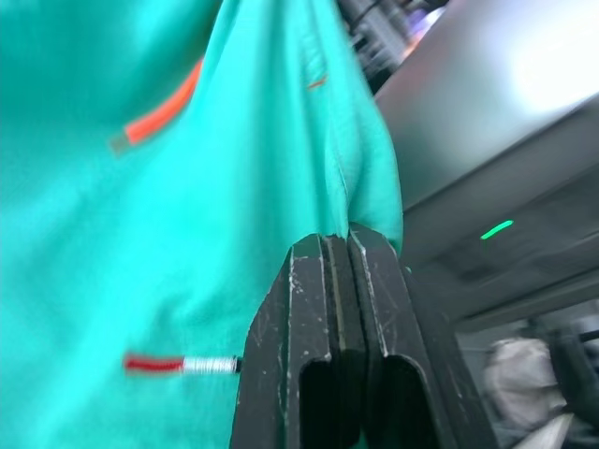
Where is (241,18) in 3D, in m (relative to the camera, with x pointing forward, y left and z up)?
(0.128, 0.020, 0.072)

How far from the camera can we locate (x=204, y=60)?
135 millimetres

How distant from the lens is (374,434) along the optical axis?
64 mm

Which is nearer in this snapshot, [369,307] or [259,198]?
[369,307]

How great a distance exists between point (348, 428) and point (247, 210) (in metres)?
0.062

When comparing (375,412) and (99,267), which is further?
(99,267)

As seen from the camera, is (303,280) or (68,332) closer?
(303,280)

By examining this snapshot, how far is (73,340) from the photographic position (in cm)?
10.4

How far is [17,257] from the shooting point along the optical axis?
11.3cm

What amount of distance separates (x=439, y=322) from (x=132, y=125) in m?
0.131

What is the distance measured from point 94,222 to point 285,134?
0.070 metres

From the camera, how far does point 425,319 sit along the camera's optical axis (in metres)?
0.062

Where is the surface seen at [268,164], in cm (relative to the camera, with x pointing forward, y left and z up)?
(11.4, 1.0, 1.8)

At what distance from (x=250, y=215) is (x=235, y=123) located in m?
0.032

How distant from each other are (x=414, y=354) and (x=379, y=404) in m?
0.012

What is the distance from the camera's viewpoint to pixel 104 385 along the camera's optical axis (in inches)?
3.61

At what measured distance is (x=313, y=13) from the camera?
0.401 feet

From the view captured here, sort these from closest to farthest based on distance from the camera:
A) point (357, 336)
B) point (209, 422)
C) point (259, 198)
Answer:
point (357, 336), point (209, 422), point (259, 198)

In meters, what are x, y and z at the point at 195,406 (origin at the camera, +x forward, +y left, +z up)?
(0.087, 0.025, -0.044)

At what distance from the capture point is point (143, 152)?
13.6 cm

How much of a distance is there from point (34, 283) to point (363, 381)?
103 millimetres

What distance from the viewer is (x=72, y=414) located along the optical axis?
90 mm

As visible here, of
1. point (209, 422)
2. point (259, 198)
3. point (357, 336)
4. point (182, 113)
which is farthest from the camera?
point (182, 113)
